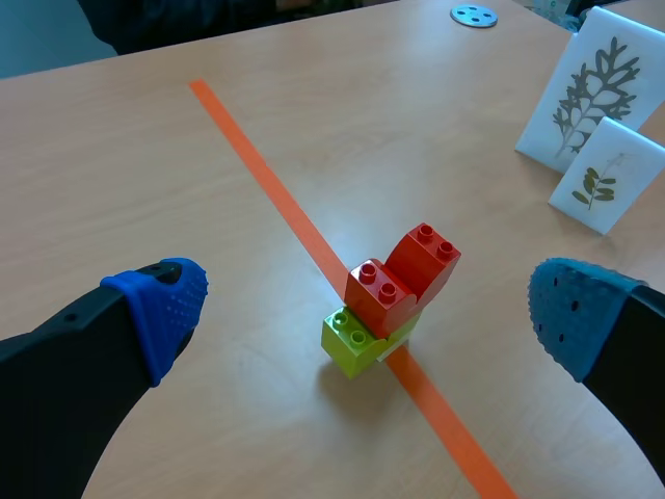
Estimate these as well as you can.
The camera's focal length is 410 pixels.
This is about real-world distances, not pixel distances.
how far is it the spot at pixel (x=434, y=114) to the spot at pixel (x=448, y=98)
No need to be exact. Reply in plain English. Around 42 mm, point to point.
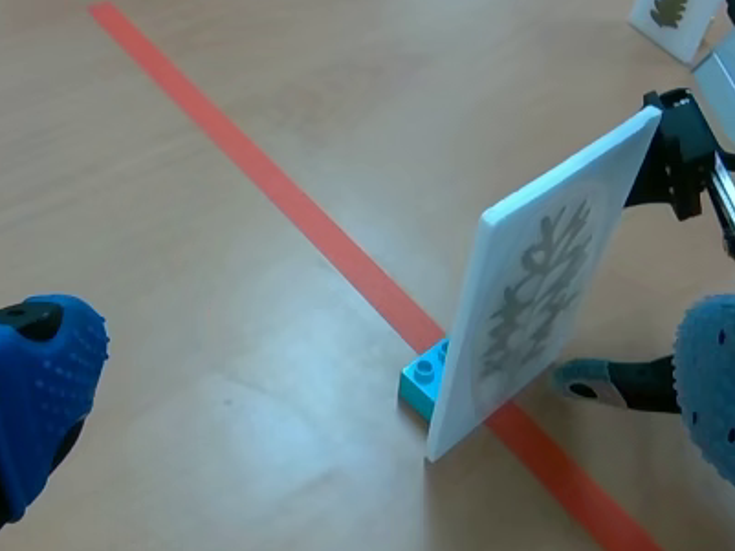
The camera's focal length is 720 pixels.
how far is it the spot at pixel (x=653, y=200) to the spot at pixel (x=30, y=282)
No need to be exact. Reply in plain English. Around 302 mm, point to point.
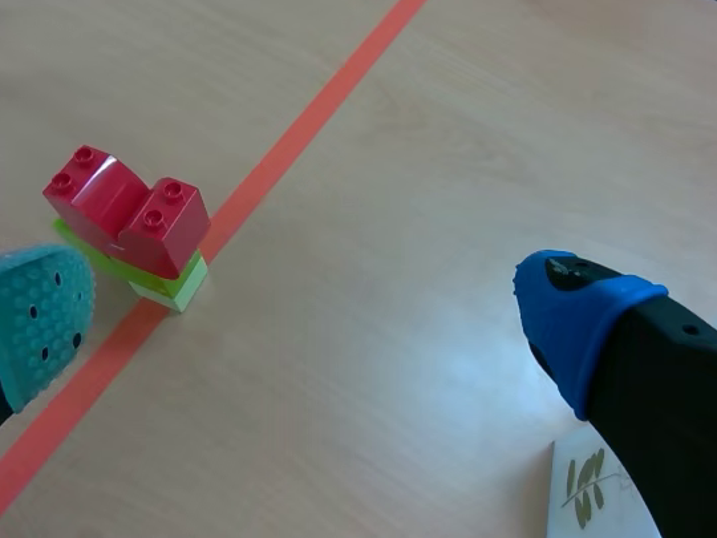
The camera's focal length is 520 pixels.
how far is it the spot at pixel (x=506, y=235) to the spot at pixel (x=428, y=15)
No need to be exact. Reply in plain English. Around 223 mm, point to point.
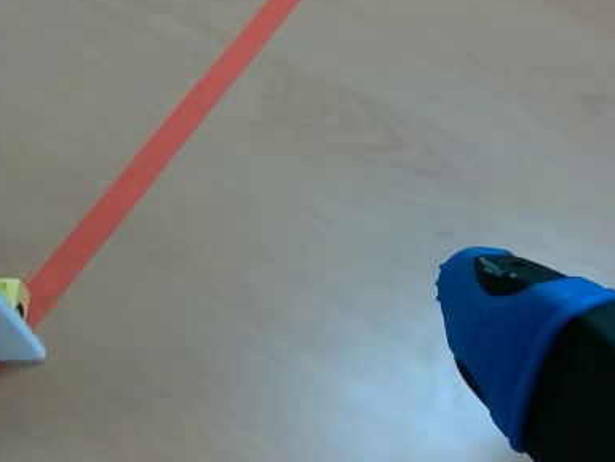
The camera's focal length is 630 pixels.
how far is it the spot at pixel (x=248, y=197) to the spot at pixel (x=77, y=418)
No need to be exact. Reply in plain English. Around 158 mm, point to point.
